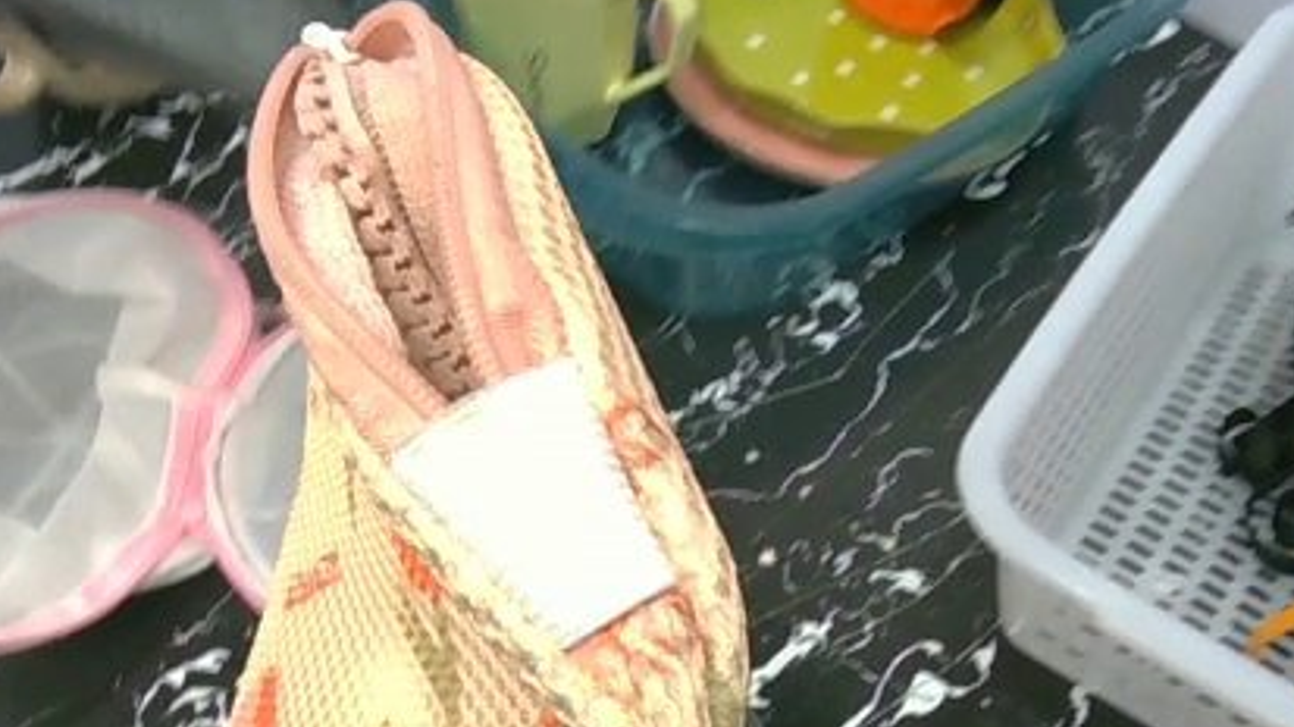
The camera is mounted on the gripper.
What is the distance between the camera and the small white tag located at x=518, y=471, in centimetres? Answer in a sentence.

The distance from the camera to the small white tag located at x=518, y=471 is 10.5 centimetres.

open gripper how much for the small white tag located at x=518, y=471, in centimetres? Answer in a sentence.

The span of the small white tag located at x=518, y=471 from edge to edge is 1.4 centimetres.

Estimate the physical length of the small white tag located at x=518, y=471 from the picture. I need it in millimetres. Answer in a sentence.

The object referred to as the small white tag located at x=518, y=471 is roughly 23 millimetres long.

